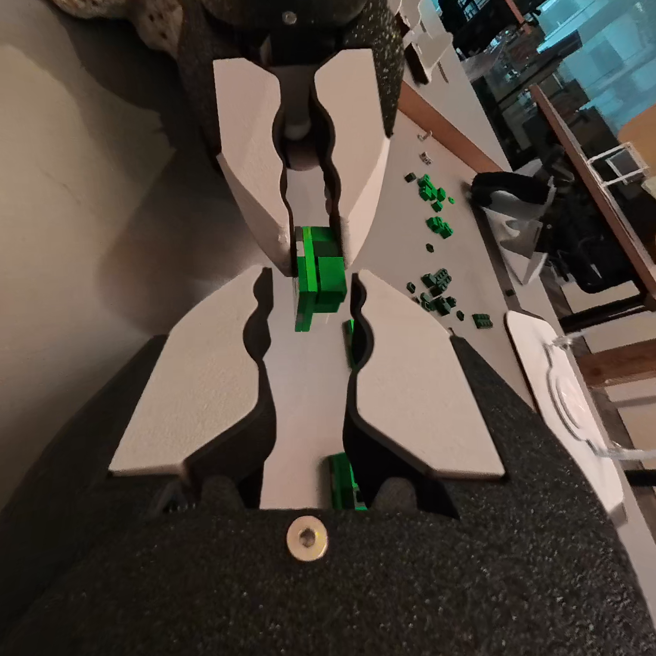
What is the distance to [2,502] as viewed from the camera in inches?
4.16

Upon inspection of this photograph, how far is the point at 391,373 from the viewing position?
8.4 centimetres

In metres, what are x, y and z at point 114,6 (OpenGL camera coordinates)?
(-0.116, 0.176, -0.168)

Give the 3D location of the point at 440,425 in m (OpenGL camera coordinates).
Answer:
(0.022, -0.019, -0.073)

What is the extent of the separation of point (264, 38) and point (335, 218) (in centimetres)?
8.3

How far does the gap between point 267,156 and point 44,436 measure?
0.128 meters

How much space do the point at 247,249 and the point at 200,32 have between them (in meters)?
0.103

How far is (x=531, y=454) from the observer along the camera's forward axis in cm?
6.9

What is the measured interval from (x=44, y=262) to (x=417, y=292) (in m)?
0.268

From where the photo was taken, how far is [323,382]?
208 mm

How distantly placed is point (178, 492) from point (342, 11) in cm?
17.7

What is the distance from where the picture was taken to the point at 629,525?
44.4 cm

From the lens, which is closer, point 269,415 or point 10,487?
point 269,415

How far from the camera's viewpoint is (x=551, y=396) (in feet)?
1.390

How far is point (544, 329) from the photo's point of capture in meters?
0.499

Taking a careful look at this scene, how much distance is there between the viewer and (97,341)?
0.443ft

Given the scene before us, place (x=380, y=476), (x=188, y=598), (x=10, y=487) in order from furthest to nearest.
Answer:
1. (x=10, y=487)
2. (x=380, y=476)
3. (x=188, y=598)

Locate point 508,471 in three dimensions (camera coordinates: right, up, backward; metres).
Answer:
(0.032, -0.025, -0.066)

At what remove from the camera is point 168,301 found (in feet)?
0.524

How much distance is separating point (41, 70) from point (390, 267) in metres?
0.256

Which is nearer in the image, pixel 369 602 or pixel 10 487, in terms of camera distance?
pixel 369 602

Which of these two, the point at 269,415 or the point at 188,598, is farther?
the point at 269,415

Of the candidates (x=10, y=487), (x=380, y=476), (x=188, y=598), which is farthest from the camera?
(x=10, y=487)
